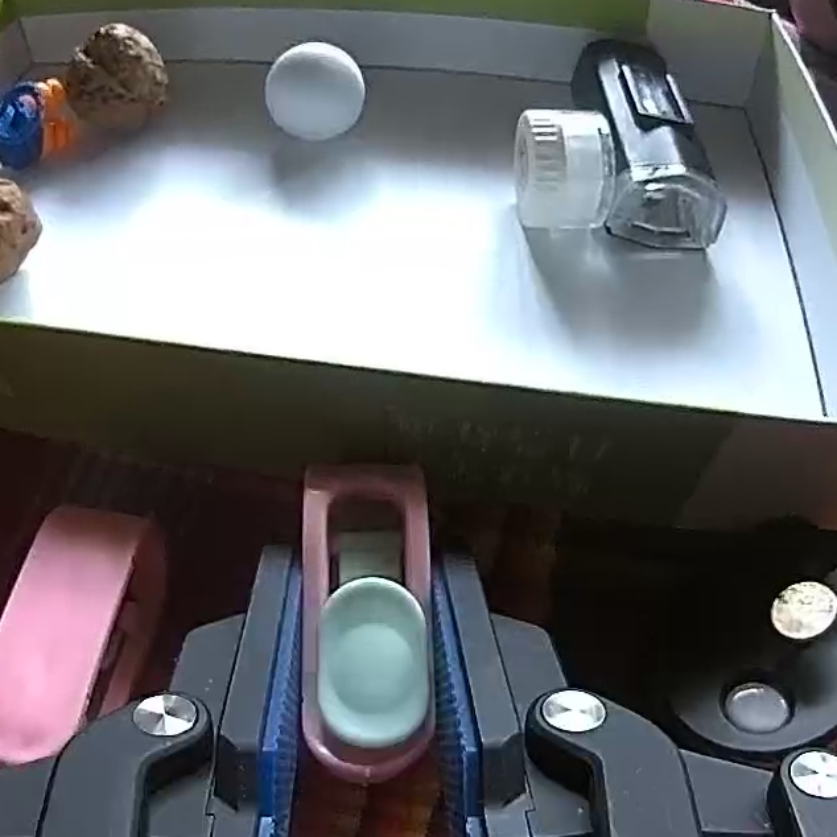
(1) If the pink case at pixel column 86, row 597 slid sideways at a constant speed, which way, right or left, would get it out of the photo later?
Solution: right
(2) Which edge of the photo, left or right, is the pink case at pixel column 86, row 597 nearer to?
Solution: left
